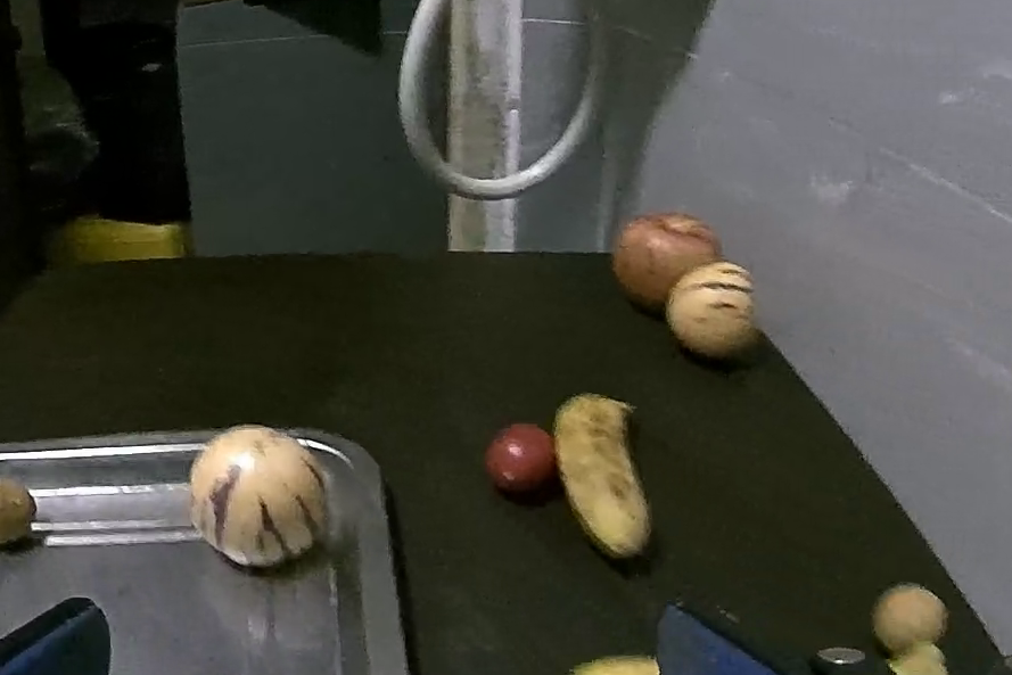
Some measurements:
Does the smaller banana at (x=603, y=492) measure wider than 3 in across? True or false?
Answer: False.
